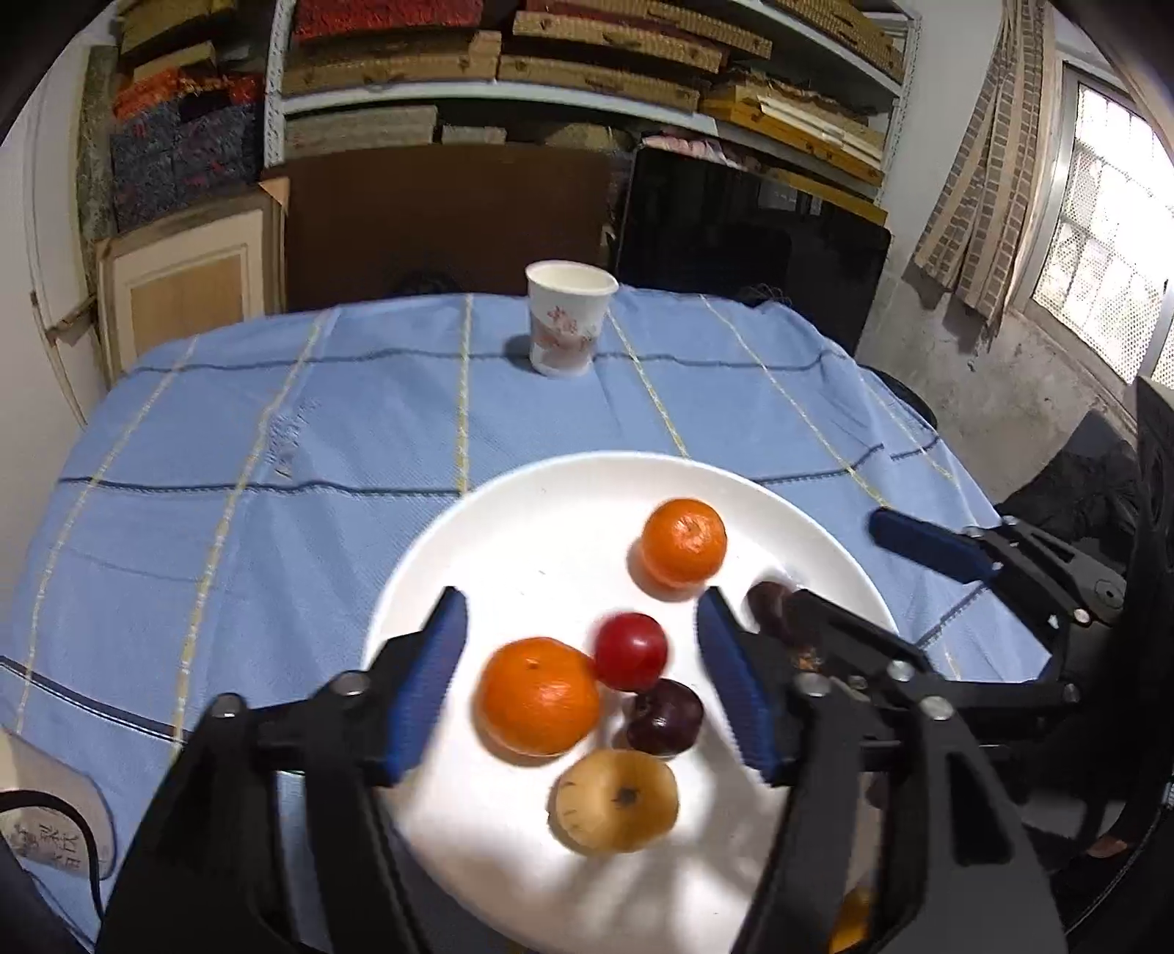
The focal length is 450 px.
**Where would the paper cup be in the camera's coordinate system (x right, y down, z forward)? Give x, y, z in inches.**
-0.3, -5.0, 13.1

